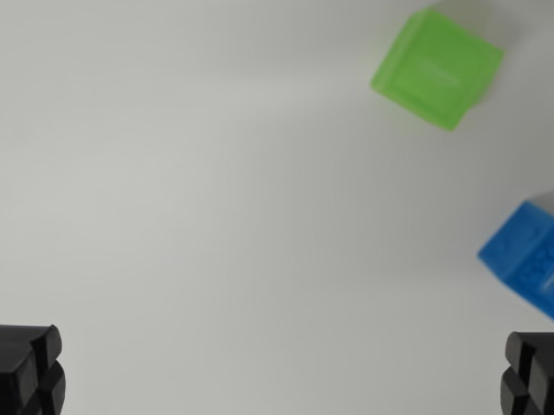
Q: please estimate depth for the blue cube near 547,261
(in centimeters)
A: 36.2 centimeters.
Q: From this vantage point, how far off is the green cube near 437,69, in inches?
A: 13.2 inches.
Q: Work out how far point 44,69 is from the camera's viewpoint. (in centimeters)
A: 40.0 centimeters.
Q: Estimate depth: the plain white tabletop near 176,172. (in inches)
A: 16.2 inches.
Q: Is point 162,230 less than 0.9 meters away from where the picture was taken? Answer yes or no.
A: Yes.
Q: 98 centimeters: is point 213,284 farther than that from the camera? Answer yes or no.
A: No.
